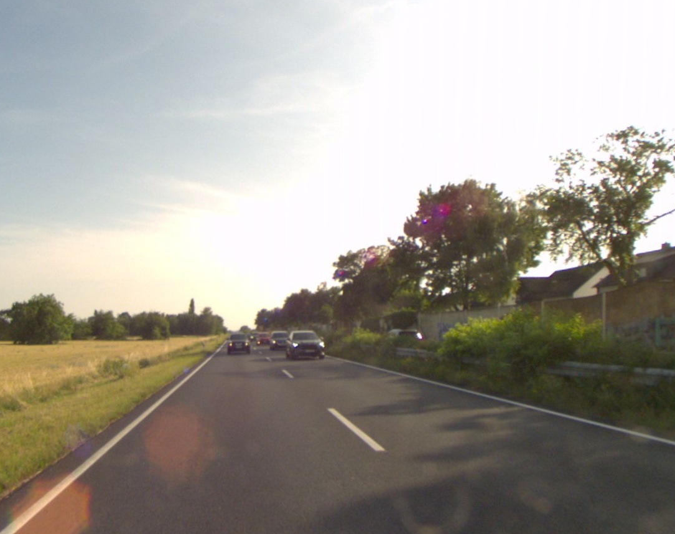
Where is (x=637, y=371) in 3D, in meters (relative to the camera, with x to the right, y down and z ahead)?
(5.19, 1.94, 11.09)

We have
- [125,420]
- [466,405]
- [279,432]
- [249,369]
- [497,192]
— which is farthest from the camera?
[497,192]

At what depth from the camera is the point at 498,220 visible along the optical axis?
2223 inches

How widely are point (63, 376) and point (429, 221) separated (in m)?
45.0

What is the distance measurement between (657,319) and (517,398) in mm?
19185

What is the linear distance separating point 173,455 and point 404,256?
56.5m

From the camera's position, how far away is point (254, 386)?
1678 cm

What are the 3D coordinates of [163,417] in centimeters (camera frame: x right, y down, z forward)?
(-349, 299, 1060)

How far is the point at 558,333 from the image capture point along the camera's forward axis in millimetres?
13197

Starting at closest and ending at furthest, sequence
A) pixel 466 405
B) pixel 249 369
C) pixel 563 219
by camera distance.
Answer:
1. pixel 466 405
2. pixel 249 369
3. pixel 563 219

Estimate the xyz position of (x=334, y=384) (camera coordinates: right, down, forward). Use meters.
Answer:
(-0.21, 3.59, 17.22)

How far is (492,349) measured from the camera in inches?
599

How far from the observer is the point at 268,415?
1090 cm

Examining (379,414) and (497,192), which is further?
(497,192)

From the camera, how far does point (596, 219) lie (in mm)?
37136

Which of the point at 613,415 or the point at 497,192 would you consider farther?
the point at 497,192

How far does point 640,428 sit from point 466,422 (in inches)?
99.6

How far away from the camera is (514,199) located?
193 feet

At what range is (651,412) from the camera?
1027 centimetres

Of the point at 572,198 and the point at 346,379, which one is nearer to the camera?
the point at 346,379

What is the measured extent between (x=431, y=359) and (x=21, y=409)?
14116 millimetres

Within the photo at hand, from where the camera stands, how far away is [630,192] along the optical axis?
35733 mm

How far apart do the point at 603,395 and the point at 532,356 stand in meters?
2.03
